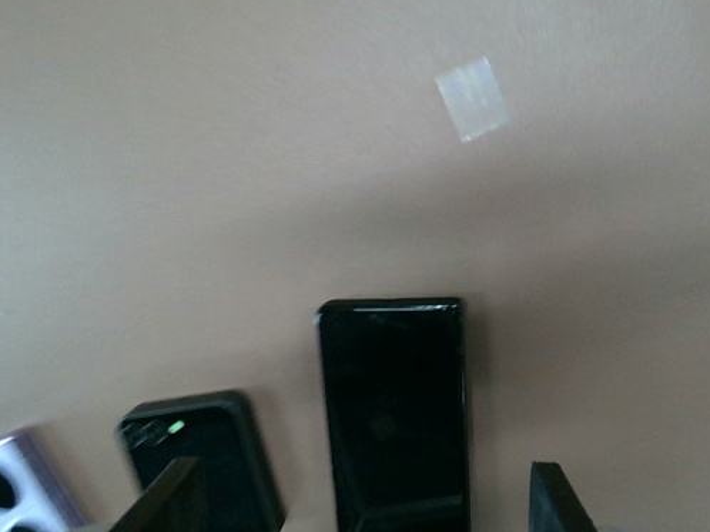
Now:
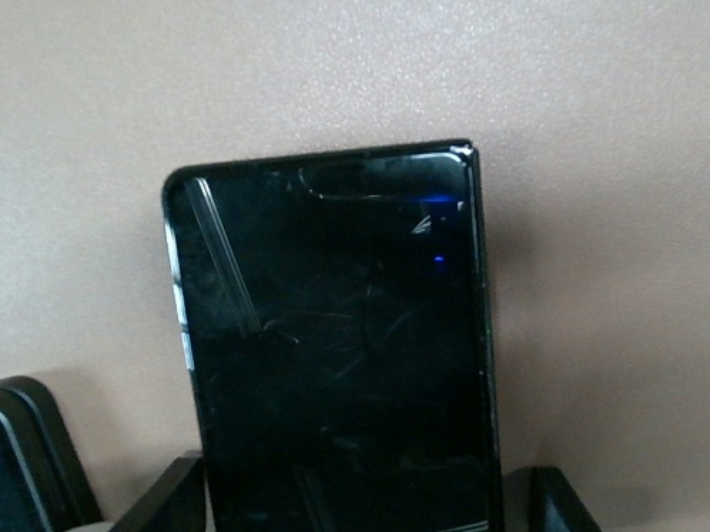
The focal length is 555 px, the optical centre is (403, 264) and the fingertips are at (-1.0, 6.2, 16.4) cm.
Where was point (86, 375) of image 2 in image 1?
[268, 393]
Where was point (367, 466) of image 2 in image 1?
[386, 437]
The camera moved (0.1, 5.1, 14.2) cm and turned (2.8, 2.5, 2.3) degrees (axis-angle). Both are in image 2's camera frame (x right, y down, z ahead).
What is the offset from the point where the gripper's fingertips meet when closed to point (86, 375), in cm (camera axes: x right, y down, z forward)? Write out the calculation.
In image 1: (268, 393)
Lens distortion: small
Corrected for the turn = (268, 393) rotated by (-2.8, -2.5, -2.3) degrees = (246, 430)
Parallax in x = 246 - 86 = 160 px
Pixels from centre = 246 - 403 = -157 px
Depth = (focal length · move right - pixels from centre · move ahead) / parallax = (555 · 0.1 - (-157) · 14.2) / 160 = (55.5 - (-2229.4)) / 160 = 2284.9 / 160 = 14.3 cm
Right of the camera = (x - centre x) · depth / focal length = (86 - 403) · 14.3 / 555 = -8.2 cm
Down from the camera = (y - centre y) · depth / focal length = (375 - 264) · 14.3 / 555 = 2.9 cm
Offset = (right, down, depth) - fingertips = (-8.2, 2.9, 14.3) - (-1.0, 6.2, 16.4) = (-7.2, -3.3, -2.1) cm
Is that point where the fingertips would close? no
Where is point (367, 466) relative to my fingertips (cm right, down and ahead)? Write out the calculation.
In image 1: (386, 437)
Lens distortion: too large to triangulate
Estimated depth ≈ 12.7 cm
Right of the camera = (x - centre x) · depth / focal length = (367 - 403) · 12.7 / 555 = -0.8 cm
Down from the camera = (y - centre y) · depth / focal length = (466 - 264) · 12.7 / 555 = 4.6 cm
Offset = (right, down, depth) - fingertips = (-0.8, 4.6, 12.7) - (-1.0, 6.2, 16.4) = (0.2, -1.6, -3.7) cm
Is that point where the fingertips would close? no
